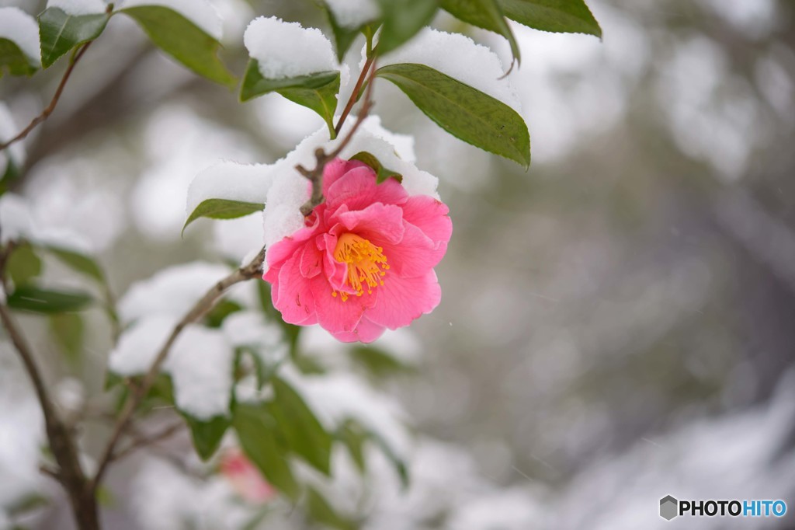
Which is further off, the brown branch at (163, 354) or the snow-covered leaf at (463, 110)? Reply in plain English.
That would be the brown branch.
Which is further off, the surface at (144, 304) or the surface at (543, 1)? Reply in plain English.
That would be the surface at (144, 304).
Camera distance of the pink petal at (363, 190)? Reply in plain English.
Close to 26.4 cm.
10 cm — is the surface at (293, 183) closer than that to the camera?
No.
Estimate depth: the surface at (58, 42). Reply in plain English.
Maybe 27.0 cm.
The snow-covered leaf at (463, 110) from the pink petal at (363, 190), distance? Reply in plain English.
That's roughly 5.1 cm.
